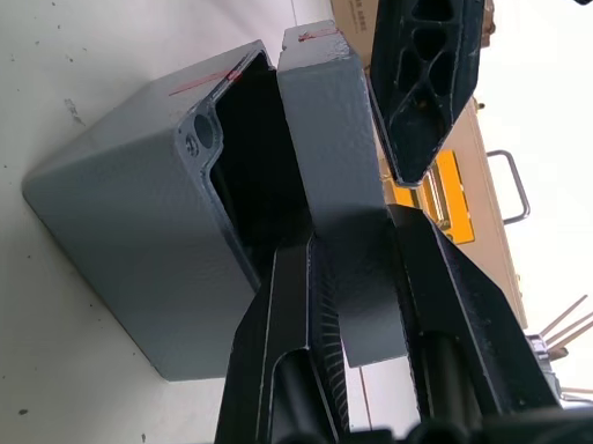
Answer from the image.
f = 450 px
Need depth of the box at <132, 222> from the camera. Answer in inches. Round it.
4

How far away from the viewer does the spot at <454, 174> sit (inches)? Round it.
19

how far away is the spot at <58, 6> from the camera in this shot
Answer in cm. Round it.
11

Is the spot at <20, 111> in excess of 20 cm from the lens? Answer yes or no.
No.

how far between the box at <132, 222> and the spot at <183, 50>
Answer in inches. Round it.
4

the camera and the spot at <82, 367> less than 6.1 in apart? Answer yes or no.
Yes.

